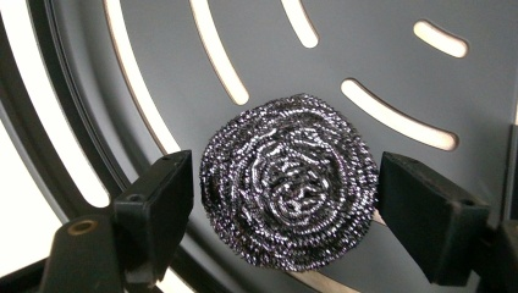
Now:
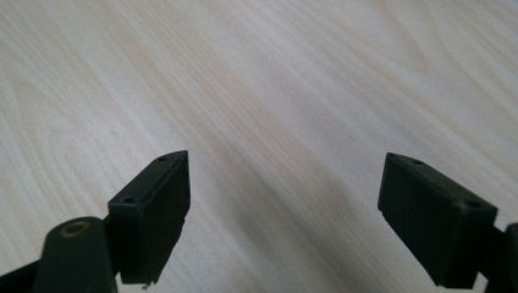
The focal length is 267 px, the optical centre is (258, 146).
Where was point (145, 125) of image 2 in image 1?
out of view
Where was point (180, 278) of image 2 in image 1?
out of view
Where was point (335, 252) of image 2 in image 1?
out of view
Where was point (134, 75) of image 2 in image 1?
out of view
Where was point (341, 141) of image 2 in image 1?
out of view
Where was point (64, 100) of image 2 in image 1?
out of view
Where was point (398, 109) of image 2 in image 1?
out of view
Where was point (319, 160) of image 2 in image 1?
out of view
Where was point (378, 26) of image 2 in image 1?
out of view
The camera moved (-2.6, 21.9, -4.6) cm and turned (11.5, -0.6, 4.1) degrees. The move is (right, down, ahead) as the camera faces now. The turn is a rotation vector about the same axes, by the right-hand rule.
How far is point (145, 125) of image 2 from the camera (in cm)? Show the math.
In image 1: out of view, so can't triangulate
Depth ≈ 13.9 cm
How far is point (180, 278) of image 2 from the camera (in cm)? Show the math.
In image 1: out of view, so can't triangulate
Depth ≈ 12.4 cm
